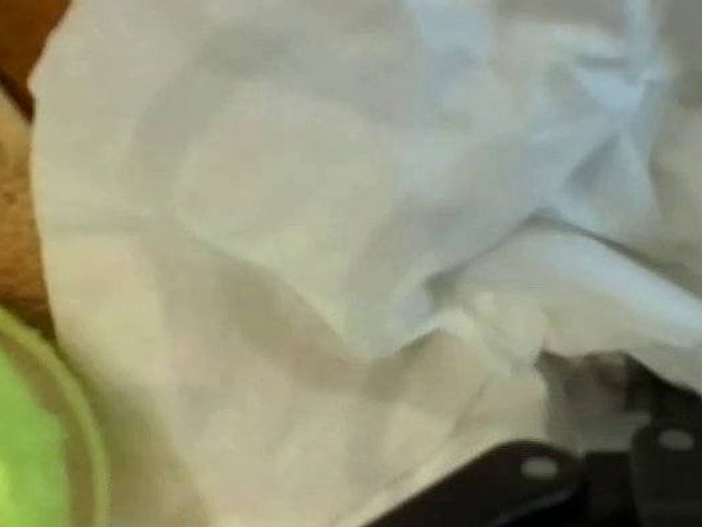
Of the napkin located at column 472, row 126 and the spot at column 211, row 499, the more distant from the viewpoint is the spot at column 211, row 499.
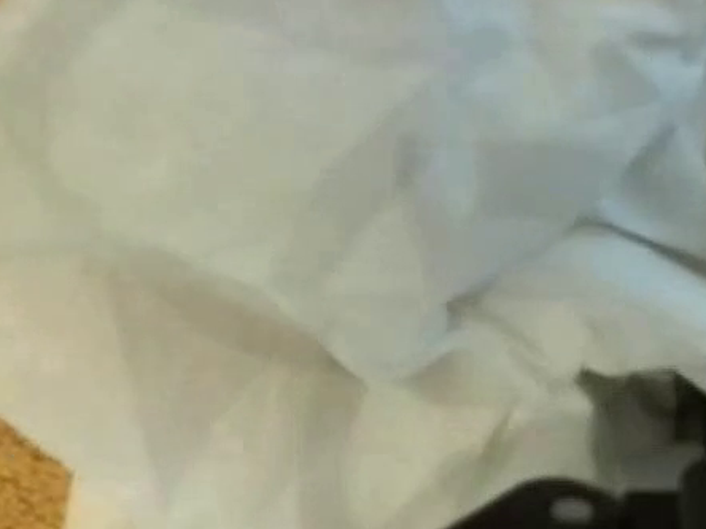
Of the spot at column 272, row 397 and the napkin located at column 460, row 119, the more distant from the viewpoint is the spot at column 272, row 397.
